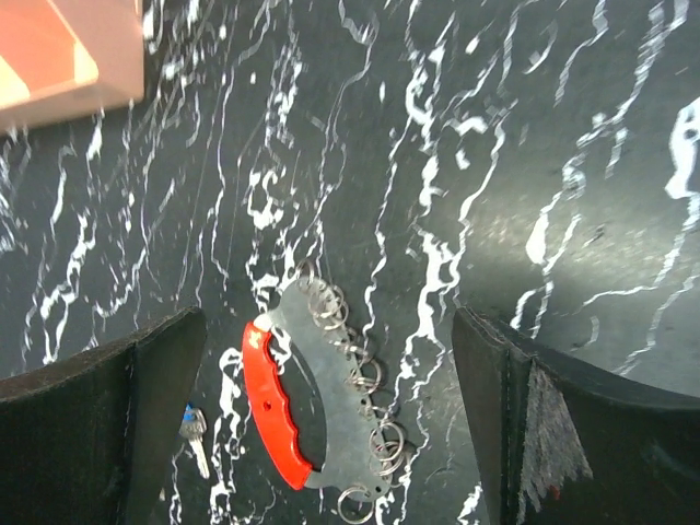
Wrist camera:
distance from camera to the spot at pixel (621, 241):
223 millimeters
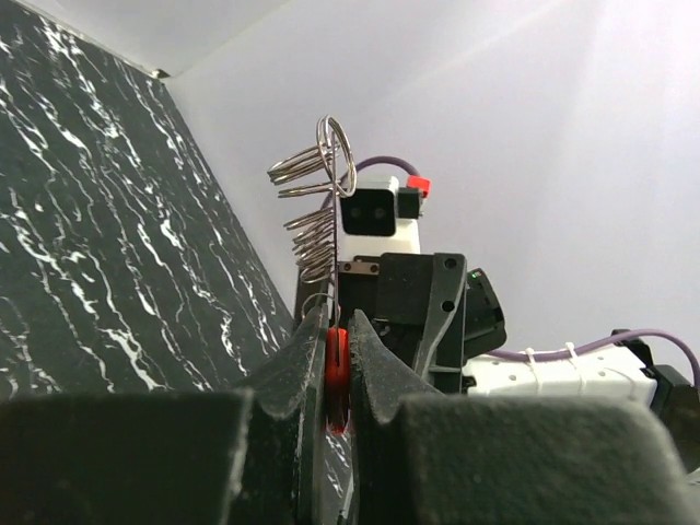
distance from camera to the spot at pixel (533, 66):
683 millimeters
